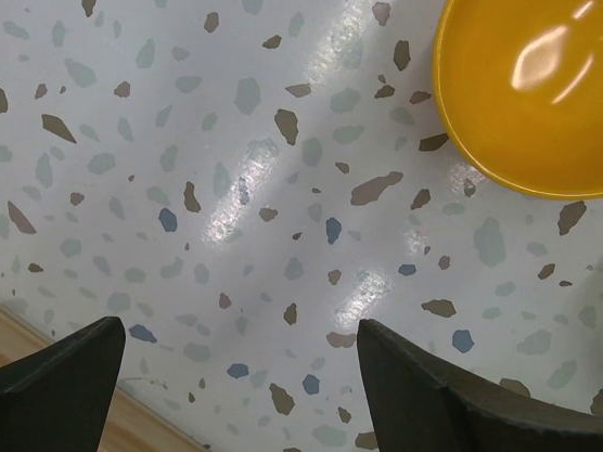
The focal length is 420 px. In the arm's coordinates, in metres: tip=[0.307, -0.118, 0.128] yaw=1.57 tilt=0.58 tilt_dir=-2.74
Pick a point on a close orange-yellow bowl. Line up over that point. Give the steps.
Close orange-yellow bowl: at (520, 54)
Where the gripper would land: (295, 238)
Offset right in the image ~ 0.103 m
Offset up in the image ~ 0.098 m
Image right, in the arm's axes = (cos(yaw), sin(yaw)) = (cos(1.57), sin(1.57)) = (0.001, 1.000)
Image up, in the arm's axes = (-sin(yaw), cos(yaw)) = (-1.000, 0.001)
Move = offset right * image right + offset up * image up = 0.103 * (0.001, 1.000) + 0.098 * (-1.000, 0.001) = (-0.098, 0.103) m
New position = tip + move = (0.307, -0.118) + (-0.098, 0.103) = (0.209, -0.015) m
Distance to move = sqrt((-0.098)**2 + 0.103**2) = 0.142 m
Lined up already (within 0.02 m)? 0.142 >= 0.02, so no
